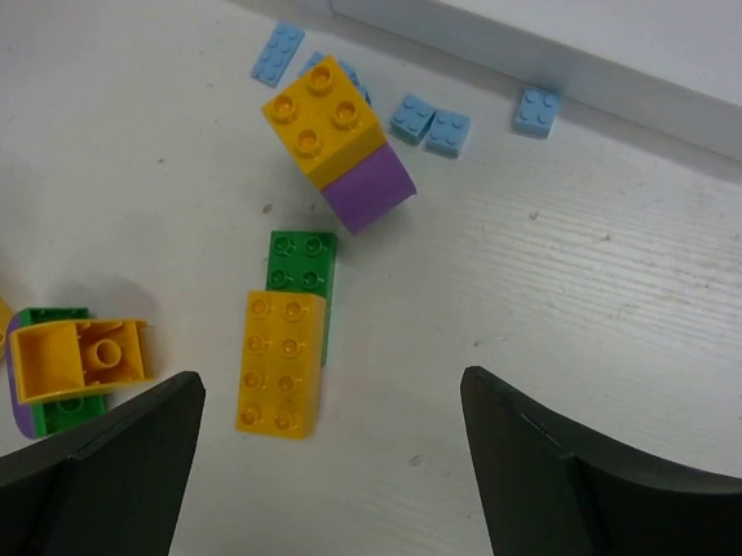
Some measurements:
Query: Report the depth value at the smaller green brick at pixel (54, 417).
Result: 243 mm
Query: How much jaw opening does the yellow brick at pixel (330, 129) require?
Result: 31 mm
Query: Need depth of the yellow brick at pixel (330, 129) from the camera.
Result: 175 mm
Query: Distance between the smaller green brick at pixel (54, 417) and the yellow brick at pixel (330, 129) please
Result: 188 mm
